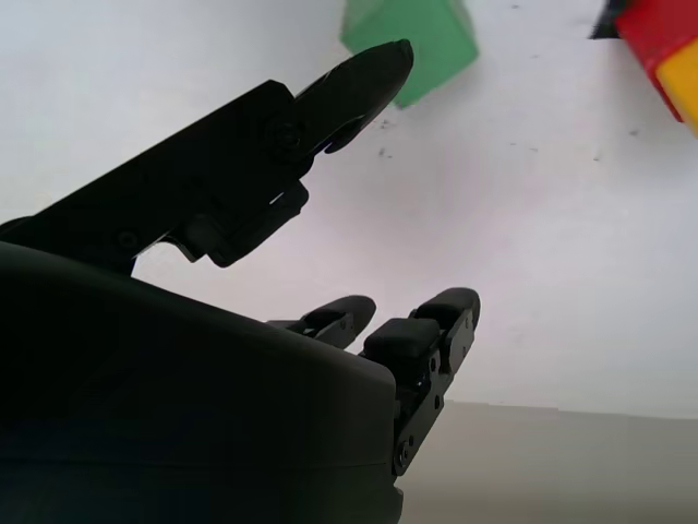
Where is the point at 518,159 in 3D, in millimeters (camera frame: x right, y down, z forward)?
(114, -74, 305)

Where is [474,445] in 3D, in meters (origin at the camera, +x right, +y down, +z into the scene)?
(0.186, 0.290, 0.679)

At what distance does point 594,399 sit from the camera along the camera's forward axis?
2.014 ft

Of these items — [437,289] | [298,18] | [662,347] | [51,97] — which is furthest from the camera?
[662,347]

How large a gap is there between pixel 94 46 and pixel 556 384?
0.621 m

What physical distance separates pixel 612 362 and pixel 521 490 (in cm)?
33.7

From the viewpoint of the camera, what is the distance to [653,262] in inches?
14.84

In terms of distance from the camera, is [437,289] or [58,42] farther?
[437,289]

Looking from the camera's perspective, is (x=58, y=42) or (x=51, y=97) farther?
(x=51, y=97)

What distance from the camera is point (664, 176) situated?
304 millimetres

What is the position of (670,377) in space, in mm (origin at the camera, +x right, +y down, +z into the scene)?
(399, 146, 543)

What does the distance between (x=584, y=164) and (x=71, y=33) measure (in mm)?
348

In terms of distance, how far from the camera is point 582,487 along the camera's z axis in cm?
72.8

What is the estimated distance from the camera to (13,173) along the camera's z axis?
1.180 feet

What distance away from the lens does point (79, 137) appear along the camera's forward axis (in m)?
0.325

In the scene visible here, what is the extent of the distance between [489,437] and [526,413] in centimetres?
7.1

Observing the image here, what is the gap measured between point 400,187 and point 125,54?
8.13 inches

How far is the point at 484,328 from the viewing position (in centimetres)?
48.8

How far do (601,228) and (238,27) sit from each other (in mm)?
308

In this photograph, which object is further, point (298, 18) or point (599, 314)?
point (599, 314)

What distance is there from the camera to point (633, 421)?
65.5cm

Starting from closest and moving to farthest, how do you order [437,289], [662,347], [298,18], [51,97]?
[298,18], [51,97], [437,289], [662,347]

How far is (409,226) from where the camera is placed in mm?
369
